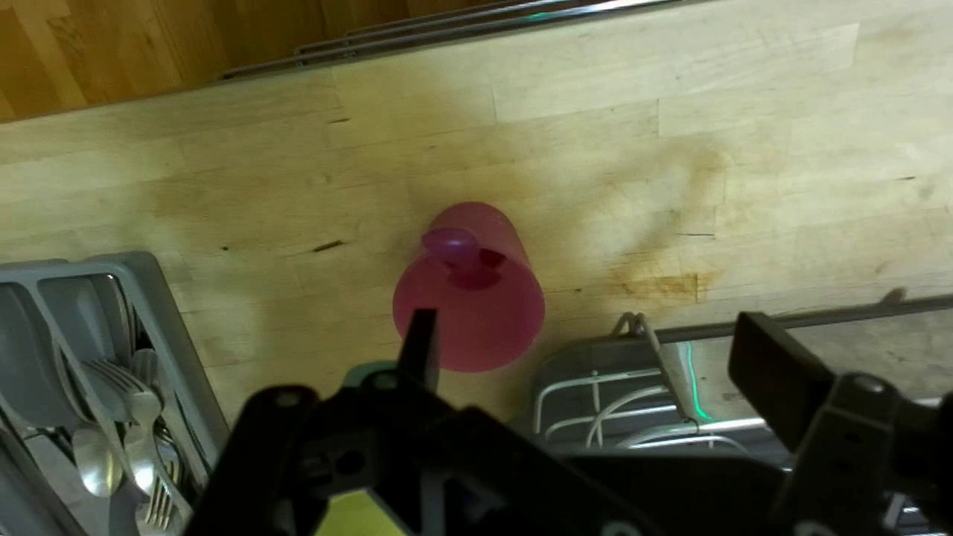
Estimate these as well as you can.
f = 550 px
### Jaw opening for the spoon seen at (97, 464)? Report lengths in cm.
Approximately 3.1 centimeters.

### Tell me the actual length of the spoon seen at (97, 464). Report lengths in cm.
Approximately 5.7 centimeters.

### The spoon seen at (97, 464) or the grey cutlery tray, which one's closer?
The grey cutlery tray.

